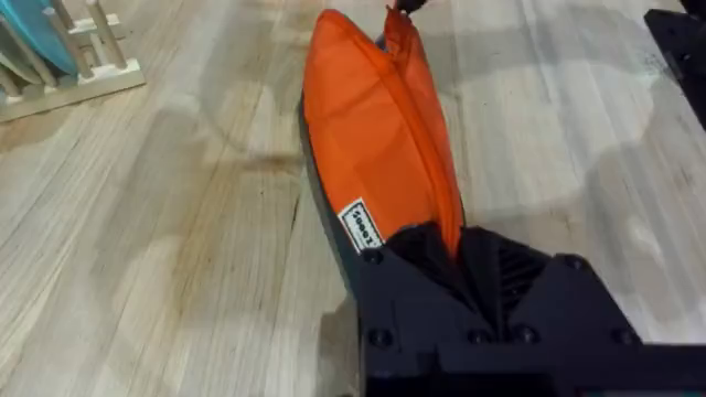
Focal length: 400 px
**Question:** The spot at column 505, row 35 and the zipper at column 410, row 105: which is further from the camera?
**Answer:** The spot at column 505, row 35 sits farther back.

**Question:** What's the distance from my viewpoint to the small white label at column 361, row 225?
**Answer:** Around 20.8 cm.

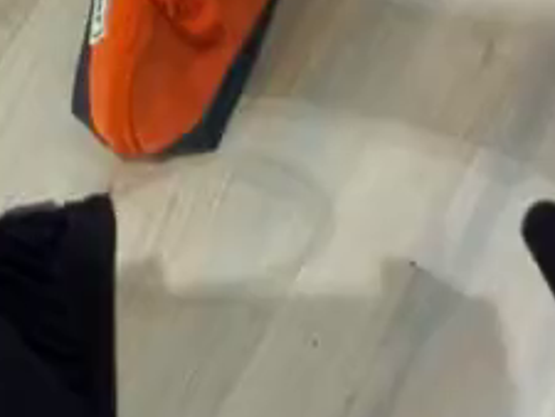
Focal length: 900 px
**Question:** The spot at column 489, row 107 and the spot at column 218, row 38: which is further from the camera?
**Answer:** The spot at column 489, row 107 sits farther back.

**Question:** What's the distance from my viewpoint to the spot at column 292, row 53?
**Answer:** Around 45.3 cm.

